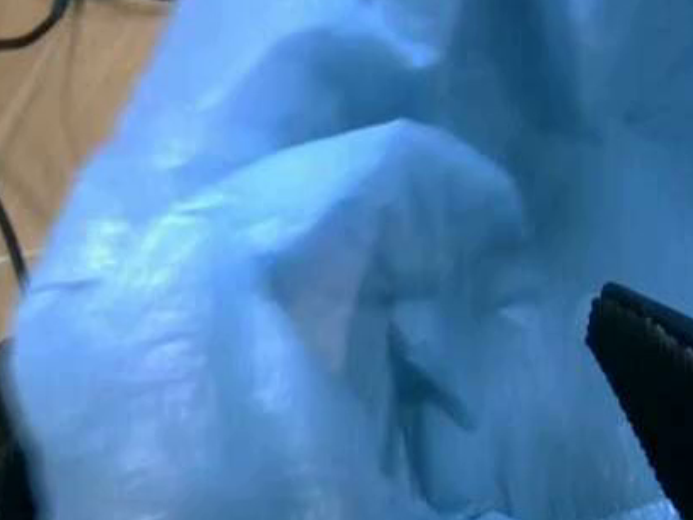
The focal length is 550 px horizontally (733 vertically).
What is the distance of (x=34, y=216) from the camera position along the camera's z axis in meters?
0.34

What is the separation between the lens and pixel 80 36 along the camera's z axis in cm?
35.4

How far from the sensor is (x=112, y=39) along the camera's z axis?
35.0cm

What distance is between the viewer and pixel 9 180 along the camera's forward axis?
1.124 feet

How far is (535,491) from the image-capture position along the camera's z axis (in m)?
0.22

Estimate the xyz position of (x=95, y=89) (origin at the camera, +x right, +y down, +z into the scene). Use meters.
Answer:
(-0.158, -0.081, 0.346)

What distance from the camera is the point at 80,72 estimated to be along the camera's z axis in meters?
0.35

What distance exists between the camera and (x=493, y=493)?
224mm

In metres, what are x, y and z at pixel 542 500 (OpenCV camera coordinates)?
(0.080, 0.073, 0.223)

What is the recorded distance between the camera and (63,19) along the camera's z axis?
14.05 inches

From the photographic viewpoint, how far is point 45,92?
1.147ft
